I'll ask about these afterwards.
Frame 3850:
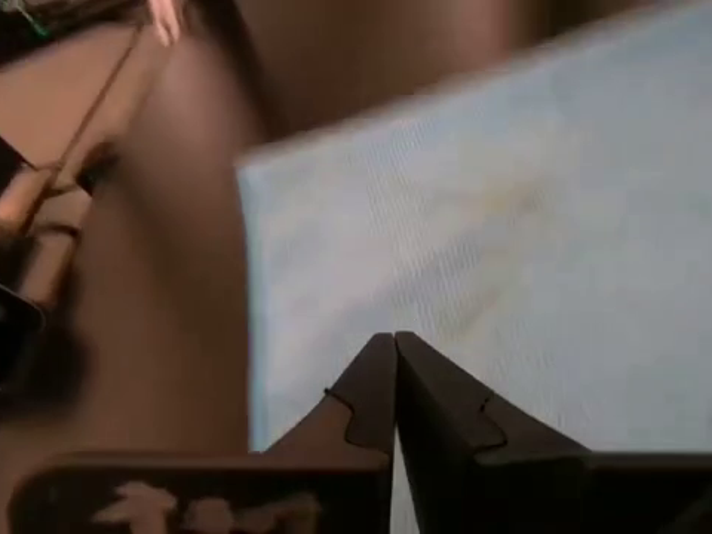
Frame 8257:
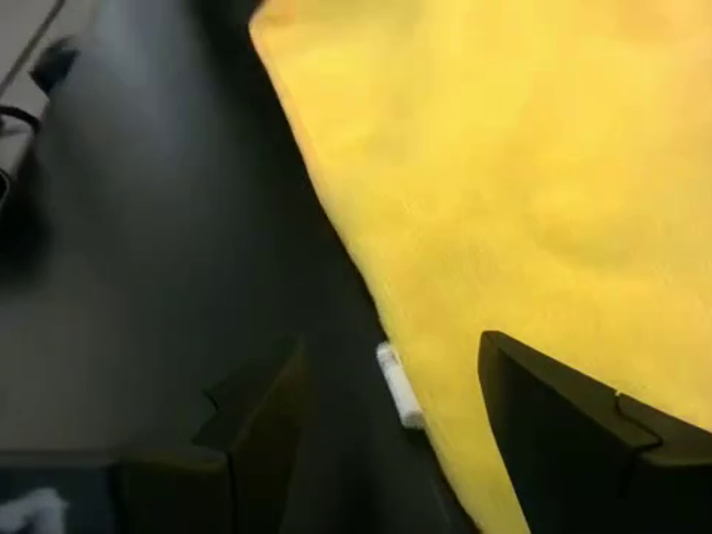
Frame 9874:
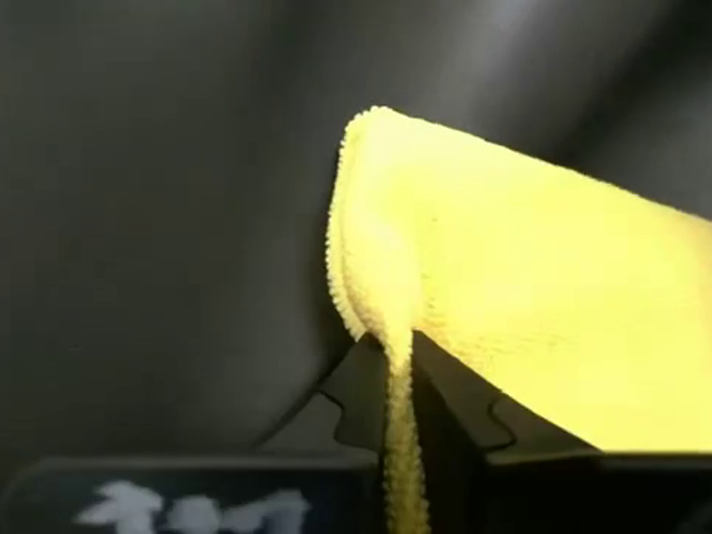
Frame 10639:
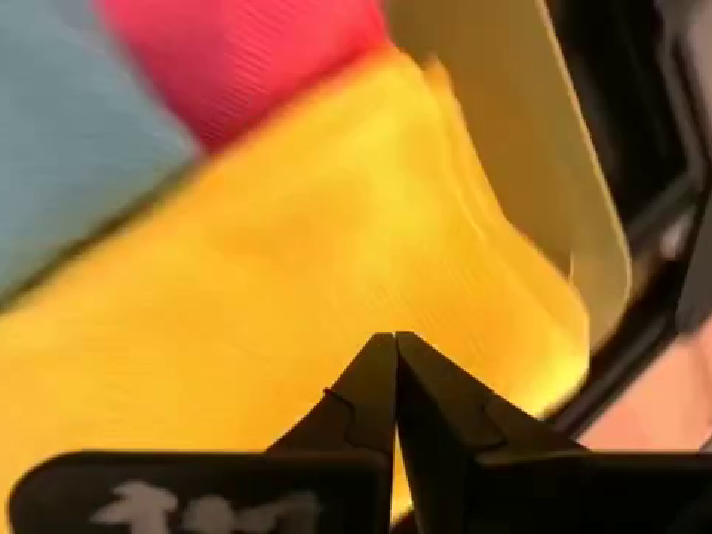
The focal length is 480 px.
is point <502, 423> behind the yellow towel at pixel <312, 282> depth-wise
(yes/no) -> No
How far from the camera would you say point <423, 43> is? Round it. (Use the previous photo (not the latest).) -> Approximately 0.15 m
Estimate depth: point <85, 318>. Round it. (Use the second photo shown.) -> Approximately 0.18 m
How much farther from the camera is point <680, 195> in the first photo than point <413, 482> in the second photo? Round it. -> 0.04 m
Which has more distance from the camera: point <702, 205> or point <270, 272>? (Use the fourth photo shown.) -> Point <702, 205>
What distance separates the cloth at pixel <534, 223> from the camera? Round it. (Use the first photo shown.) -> Approximately 0.18 m
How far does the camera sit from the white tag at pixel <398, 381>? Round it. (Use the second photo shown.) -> Approximately 0.14 m
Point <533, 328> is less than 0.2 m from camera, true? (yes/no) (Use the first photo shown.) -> Yes
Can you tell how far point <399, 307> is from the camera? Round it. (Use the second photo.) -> Approximately 0.15 m
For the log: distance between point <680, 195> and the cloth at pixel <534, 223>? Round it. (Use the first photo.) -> Approximately 0.05 m
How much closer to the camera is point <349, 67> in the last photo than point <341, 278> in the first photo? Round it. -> 0.03 m
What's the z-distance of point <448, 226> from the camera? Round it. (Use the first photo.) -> Approximately 0.19 m
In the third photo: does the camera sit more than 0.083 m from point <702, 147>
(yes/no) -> Yes
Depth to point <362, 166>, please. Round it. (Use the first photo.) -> Approximately 0.22 m
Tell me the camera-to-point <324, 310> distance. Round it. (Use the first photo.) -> Approximately 0.18 m
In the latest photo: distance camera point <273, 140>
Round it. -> Approximately 0.15 m
